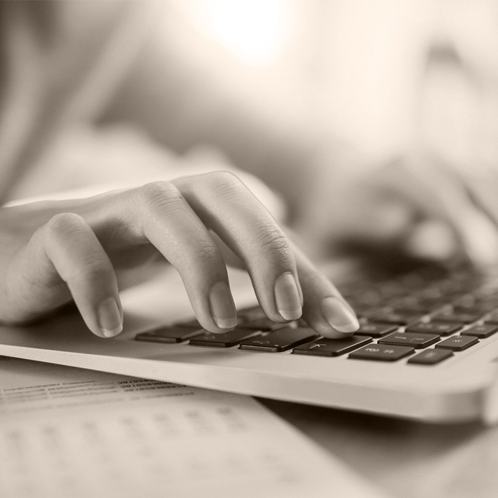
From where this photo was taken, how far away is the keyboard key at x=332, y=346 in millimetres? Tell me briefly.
I'd say 274 mm.
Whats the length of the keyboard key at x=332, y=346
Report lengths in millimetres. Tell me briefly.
It's 25 mm long.
